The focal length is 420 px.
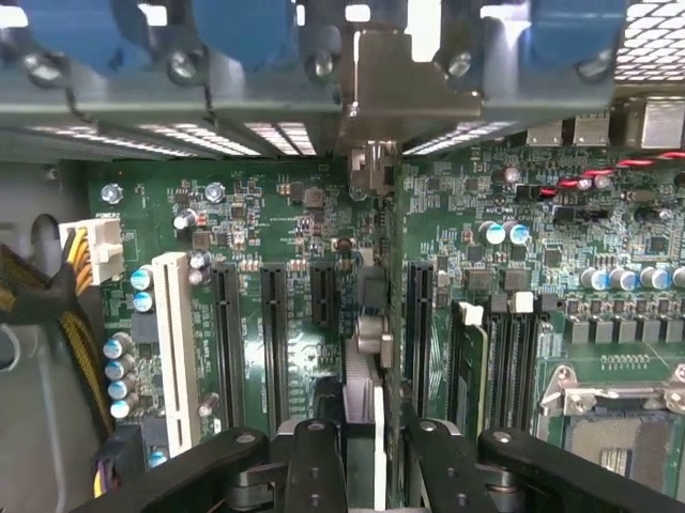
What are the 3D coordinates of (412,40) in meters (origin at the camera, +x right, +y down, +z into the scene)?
(0.010, -0.033, 0.062)

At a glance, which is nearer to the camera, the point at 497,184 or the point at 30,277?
the point at 30,277

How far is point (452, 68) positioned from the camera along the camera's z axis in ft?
0.207

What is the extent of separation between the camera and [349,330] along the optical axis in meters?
0.183

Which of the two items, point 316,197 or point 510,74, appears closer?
point 510,74

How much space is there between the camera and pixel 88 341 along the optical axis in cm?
16.7

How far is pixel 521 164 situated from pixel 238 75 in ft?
0.467

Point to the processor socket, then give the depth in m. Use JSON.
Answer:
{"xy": [621, 417], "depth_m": 0.190}

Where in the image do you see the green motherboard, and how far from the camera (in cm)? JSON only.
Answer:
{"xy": [267, 213], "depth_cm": 17.4}

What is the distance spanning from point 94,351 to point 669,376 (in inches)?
9.91

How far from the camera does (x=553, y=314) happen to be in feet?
0.602

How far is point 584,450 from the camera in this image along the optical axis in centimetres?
19.4

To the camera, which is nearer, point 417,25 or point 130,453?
point 417,25

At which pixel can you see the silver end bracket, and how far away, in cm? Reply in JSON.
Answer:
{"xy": [413, 91], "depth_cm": 6.4}

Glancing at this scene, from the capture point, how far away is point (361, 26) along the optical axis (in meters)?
0.061

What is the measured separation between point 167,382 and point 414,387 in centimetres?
10.4

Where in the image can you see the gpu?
(398, 278)

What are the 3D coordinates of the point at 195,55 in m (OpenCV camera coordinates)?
(-0.021, -0.030, 0.061)

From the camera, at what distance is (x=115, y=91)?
62 millimetres

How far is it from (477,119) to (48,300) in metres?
0.125

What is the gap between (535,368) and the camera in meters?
0.185
